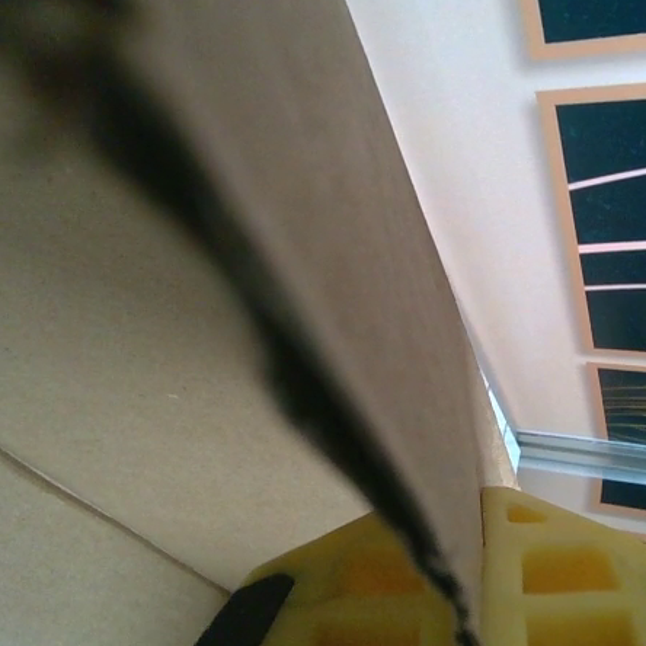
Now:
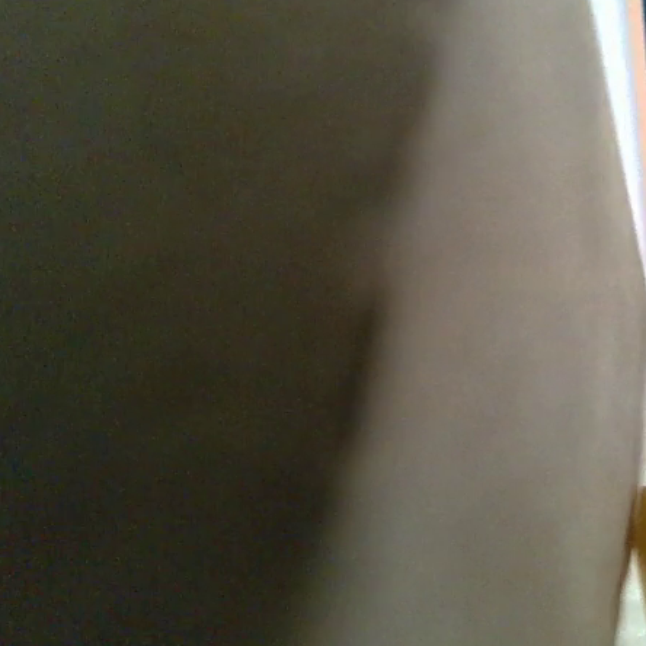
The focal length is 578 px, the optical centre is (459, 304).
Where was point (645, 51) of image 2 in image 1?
[564, 171]
